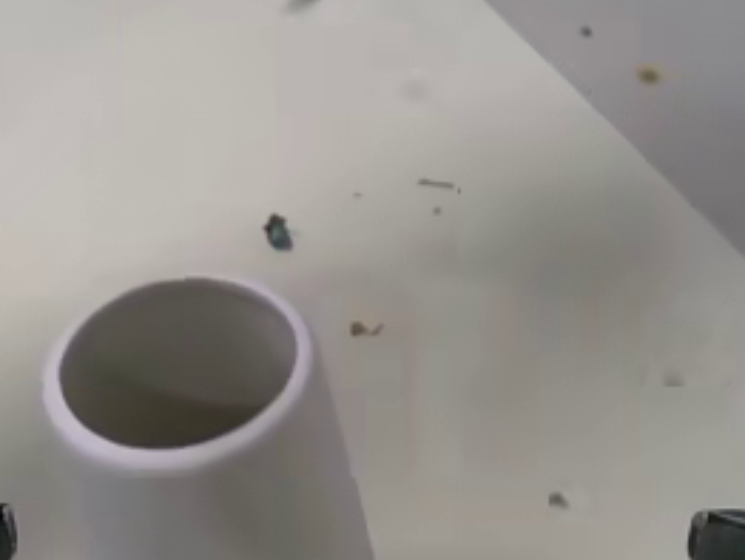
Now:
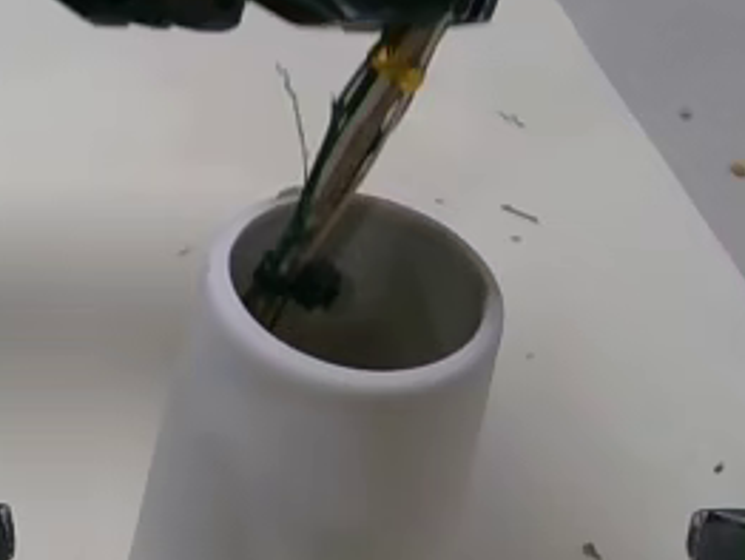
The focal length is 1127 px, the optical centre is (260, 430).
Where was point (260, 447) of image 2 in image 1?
[134, 529]
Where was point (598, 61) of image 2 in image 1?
[490, 5]
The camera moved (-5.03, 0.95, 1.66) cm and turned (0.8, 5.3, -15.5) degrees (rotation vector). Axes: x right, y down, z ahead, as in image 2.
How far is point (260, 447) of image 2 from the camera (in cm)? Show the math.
Same point in image 1: (134, 529)
Lens distortion: small
Without the rotation = (134, 529) rotated by (-0.8, -5.3, 15.5) degrees = (4, 494)
Shift in x = 4 - 260 = -256 px
Pixels from centre = 4 - 260 = -256 px
Depth = (focal length × move right - pixels from centre × move ahead) / shift = (1127 × (-5.03) - (-256) × 1.66) / (-256) = (-5668.81 - (-424.96)) / (-256) = -5243.85 / (-256) = 20.5 cm
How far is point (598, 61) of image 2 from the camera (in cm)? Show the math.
Same point in image 1: (490, 5)
Lens distortion: small
Without the rotation = (490, 5) rotated by (-0.8, -5.3, 15.5) degrees = (484, 92)
Shift in x = 484 - 598 = -114 px
Pixels from centre = 484 - 260 = 224 px
Depth = (focal length × move right - pixels from centre × move ahead) / shift = (1127 × (-5.03) - 224 × 1.66) / (-114) = (-5668.81 - 371.84) / (-114) = -6040.65 / (-114) = 53.0 cm
